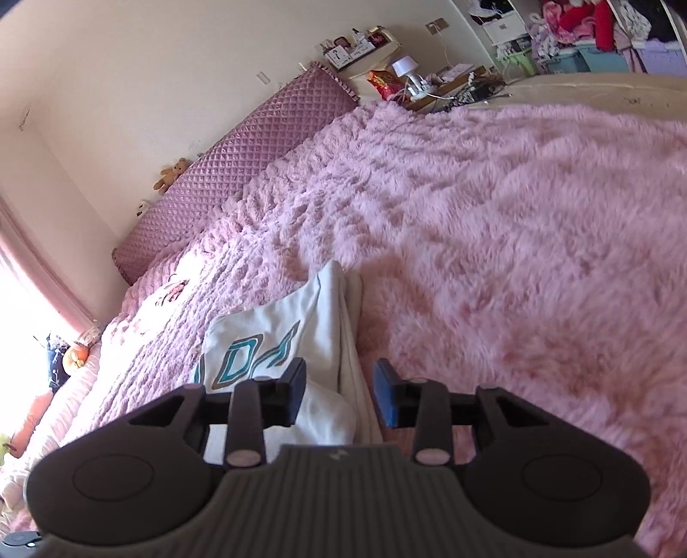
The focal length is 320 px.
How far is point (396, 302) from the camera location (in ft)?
0.929

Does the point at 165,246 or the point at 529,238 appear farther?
the point at 165,246

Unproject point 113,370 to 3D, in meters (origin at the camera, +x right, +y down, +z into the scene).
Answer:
(-0.994, 0.359, 1.141)

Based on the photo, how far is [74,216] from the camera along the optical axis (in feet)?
5.885

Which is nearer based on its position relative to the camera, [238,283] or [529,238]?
[529,238]

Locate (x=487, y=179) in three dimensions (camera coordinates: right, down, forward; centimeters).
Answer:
(16.6, -12.3, 32.0)

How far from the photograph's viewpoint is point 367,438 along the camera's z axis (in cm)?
17.3

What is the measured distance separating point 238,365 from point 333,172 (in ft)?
3.042

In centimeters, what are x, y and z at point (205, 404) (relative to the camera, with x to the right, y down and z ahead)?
(-3.9, 3.4, 8.3)

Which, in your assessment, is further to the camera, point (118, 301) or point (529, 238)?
point (118, 301)

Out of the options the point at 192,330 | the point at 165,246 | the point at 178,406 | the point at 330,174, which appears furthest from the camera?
the point at 165,246

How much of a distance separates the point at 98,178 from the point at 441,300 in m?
2.776

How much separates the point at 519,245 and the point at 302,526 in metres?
0.238

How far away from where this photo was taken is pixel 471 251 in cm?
26.3

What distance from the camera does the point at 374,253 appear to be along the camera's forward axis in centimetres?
38.5

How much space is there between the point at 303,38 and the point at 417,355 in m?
2.294

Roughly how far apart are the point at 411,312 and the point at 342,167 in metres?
0.958

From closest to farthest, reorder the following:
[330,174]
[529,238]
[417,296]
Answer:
[529,238] < [417,296] < [330,174]

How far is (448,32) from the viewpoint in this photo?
5.545 feet

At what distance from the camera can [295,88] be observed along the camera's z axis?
5.448 feet

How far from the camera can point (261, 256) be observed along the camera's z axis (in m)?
0.822

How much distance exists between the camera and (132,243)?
200.3 cm

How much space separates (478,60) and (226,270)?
231.3 centimetres
